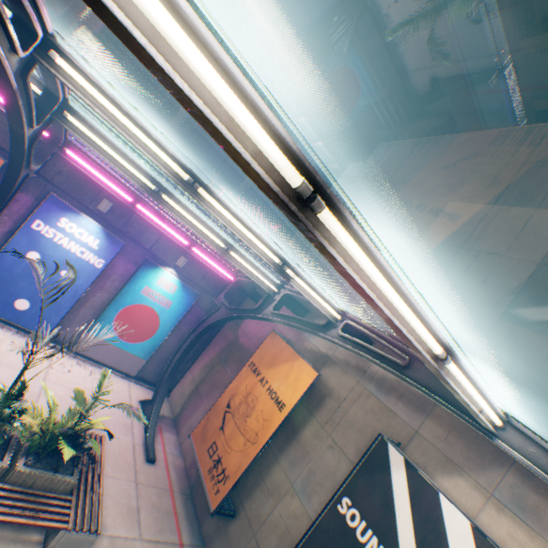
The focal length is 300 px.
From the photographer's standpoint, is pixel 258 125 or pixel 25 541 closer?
pixel 258 125

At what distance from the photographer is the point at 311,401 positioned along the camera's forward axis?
8418 mm

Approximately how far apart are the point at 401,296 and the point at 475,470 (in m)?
5.03

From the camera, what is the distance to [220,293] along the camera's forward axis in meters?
12.5

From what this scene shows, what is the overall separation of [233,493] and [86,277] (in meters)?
8.49

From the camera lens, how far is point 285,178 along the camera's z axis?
1.74 m

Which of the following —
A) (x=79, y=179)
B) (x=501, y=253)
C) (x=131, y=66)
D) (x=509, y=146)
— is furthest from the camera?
(x=131, y=66)

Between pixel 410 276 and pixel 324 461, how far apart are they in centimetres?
538

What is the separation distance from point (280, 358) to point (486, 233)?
6510 millimetres

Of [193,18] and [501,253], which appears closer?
[193,18]

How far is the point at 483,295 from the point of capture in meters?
7.05

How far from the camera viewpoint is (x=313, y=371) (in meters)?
7.89

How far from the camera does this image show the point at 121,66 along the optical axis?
2598 cm

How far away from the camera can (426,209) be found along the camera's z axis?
978cm

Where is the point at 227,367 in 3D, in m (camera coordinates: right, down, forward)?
(-1.82, 3.68, 11.84)

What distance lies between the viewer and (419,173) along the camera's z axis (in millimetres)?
11000

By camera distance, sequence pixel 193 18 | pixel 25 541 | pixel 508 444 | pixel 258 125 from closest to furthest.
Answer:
1. pixel 193 18
2. pixel 258 125
3. pixel 508 444
4. pixel 25 541

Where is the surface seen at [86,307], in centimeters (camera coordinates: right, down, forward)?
(-693, 125, 1099)

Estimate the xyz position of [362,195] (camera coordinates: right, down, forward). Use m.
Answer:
(3.66, -3.23, 12.54)

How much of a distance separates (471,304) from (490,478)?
11.6 feet

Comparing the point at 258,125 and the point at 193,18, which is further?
the point at 258,125

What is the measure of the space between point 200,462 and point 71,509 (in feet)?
11.5

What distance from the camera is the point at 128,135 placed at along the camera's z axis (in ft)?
14.4
